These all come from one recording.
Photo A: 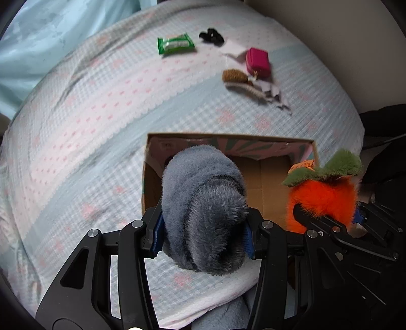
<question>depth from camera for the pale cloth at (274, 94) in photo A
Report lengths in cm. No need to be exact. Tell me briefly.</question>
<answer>Roughly 37 centimetres.</answer>
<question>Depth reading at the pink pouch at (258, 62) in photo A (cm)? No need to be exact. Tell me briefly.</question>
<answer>Around 36 centimetres.</answer>
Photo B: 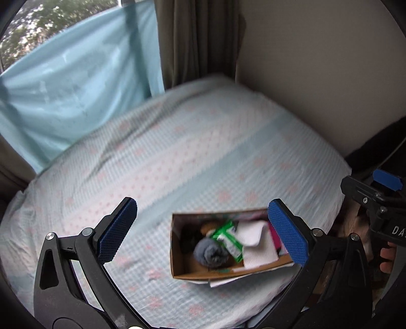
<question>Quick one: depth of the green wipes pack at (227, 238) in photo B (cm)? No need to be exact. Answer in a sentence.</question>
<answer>That's 34 centimetres.</answer>
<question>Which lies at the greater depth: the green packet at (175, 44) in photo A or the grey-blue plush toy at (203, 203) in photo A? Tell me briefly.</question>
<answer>The green packet.</answer>
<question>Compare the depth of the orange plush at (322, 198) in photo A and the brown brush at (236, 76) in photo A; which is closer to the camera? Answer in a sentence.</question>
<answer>The orange plush sits closer.</answer>
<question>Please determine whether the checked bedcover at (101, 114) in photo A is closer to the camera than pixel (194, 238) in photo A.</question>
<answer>No</answer>
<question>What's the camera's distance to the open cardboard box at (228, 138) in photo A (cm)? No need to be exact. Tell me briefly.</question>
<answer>Roughly 25 centimetres from the viewpoint.</answer>
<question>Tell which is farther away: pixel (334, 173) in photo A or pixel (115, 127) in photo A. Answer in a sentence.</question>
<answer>Pixel (115, 127) in photo A sits farther back.</answer>
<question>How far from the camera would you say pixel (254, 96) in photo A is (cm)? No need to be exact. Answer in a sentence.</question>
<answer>Pixel (254, 96) in photo A sits about 38 centimetres away.</answer>
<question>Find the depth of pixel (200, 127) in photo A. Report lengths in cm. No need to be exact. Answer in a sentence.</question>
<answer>I'd estimate 35 centimetres.</answer>
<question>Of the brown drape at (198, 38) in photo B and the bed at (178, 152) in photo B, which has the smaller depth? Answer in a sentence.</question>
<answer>Pretty sure it's the bed.</answer>
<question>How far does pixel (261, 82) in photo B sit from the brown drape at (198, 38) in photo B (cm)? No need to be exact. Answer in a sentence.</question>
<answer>It's about 52 centimetres.</answer>
